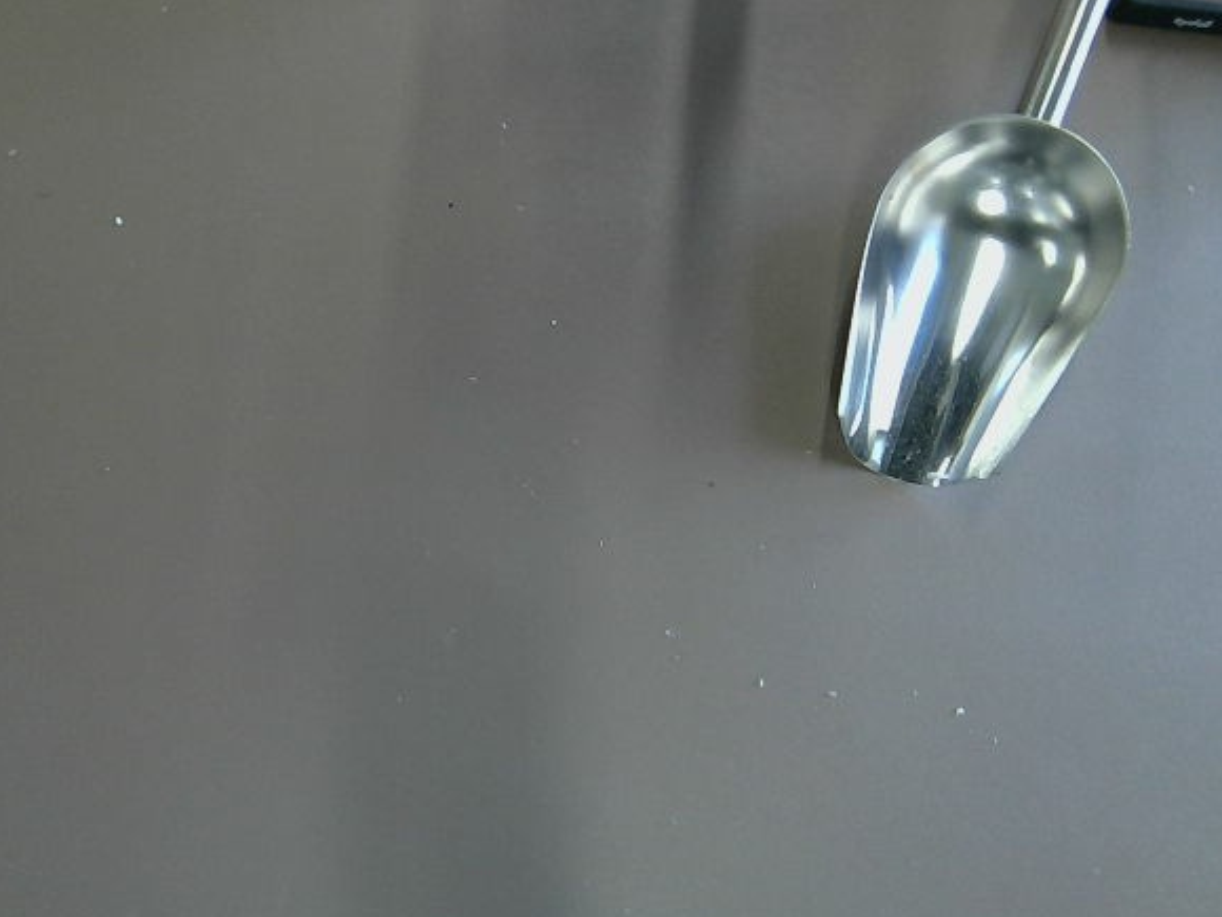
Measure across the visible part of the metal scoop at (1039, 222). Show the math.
Actual size ≈ 8.7 cm
Edges: (919, 149), (1119, 270)
Size in pixels = √((1119 − 919)² + (270 − 149)²) = 234 px
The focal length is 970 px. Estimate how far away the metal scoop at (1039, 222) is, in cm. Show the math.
Distance = focal length × actual size ÷ size in pixels = 970 × 8.7 ÷ 234 = 36.1 cm
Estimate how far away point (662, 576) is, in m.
0.396
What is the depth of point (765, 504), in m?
0.397
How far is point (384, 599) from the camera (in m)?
0.399
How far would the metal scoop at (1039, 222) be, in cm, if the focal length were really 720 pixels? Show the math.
Distance = focal length × actual size ÷ size in pixels = 720 × 8.7 ÷ 234 = 26.8 cm
